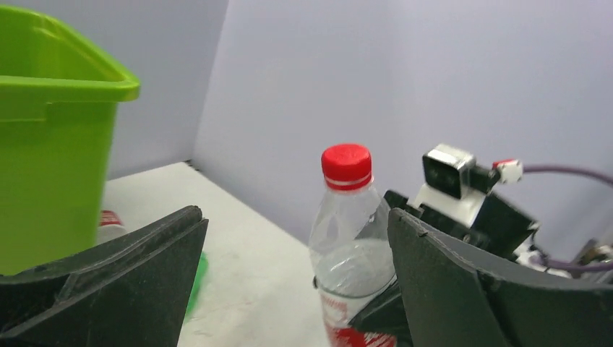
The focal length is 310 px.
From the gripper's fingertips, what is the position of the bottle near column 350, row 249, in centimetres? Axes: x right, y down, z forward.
(3.7, 3.4, 7.0)

